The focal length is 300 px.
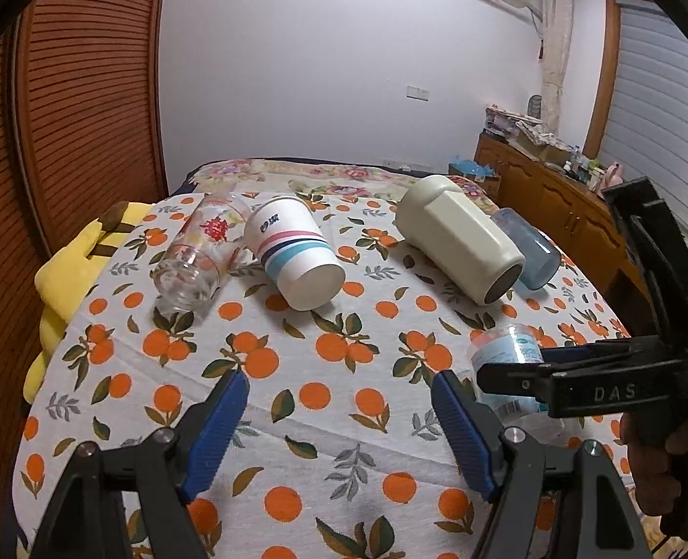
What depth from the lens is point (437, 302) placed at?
0.28 metres

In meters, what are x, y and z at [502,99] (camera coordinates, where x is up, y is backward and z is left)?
(1.496, -1.863, -1.290)

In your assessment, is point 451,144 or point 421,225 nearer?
point 421,225

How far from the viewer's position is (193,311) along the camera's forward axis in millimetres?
228

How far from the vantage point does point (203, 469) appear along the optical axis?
0.07 meters

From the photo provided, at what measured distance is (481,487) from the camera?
61 millimetres

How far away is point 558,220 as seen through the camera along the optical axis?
1.35 m

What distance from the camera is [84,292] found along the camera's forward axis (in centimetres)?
32.8

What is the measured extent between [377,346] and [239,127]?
214.0 cm

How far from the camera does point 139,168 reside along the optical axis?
0.86 meters

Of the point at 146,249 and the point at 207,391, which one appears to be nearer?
the point at 207,391

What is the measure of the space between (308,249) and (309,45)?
2.05 m

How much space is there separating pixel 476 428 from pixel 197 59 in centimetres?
234.3

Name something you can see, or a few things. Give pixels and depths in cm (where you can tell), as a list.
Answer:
- glass [199, 259]
- striped paper cup [295, 259]: 22.0 cm
- blue tumbler [531, 254]: 30.2 cm
- cotton swab cup [506, 356]: 16.3 cm
- cream bottle [457, 244]: 26.8 cm

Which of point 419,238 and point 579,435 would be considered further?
point 419,238

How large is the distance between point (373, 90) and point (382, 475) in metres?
2.23

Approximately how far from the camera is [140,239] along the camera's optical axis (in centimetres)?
29.6

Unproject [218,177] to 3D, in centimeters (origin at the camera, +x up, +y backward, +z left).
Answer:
(42.4, -110.4, 51.4)
